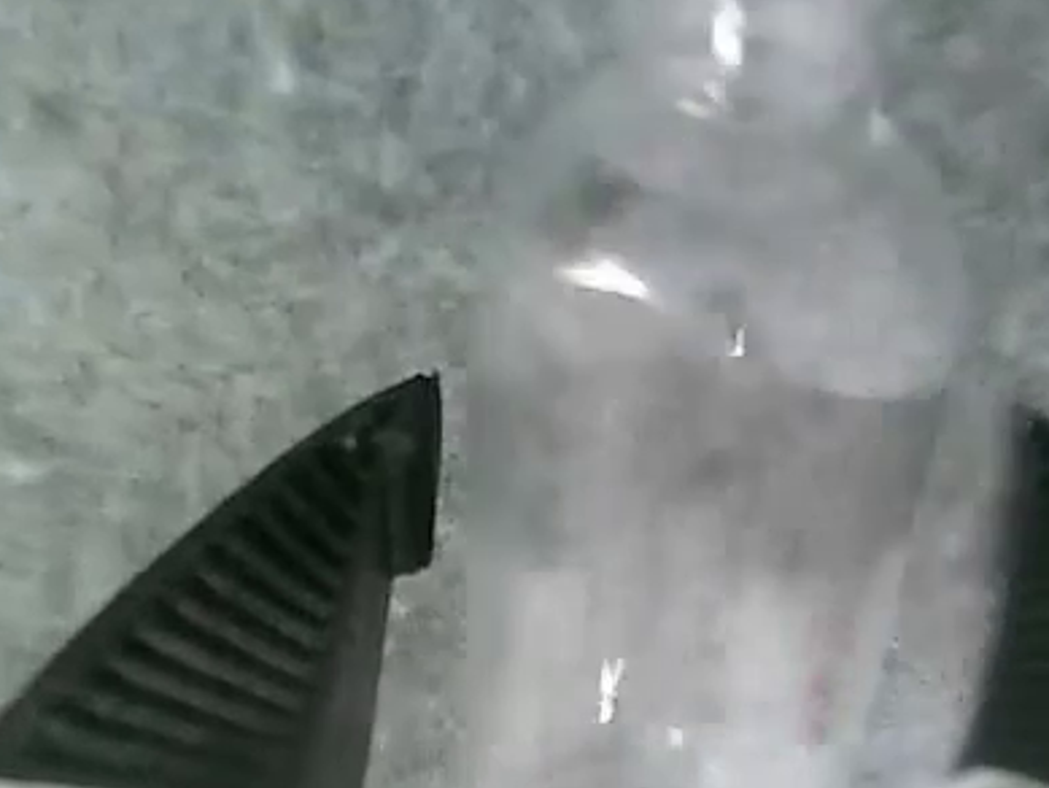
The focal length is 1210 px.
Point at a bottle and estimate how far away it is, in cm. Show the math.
Position in the image: (724, 308)
Endpoints: (470, 380), (950, 380)
Apparent span = 950 - 470 = 480 px
Physical span ≈ 5.1 cm
Distance = focal length · physical span / apparent span = 1210 · 5.1 / 480 = 12.9 cm
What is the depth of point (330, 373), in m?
0.138
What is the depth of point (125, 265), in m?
0.134
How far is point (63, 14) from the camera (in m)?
0.121
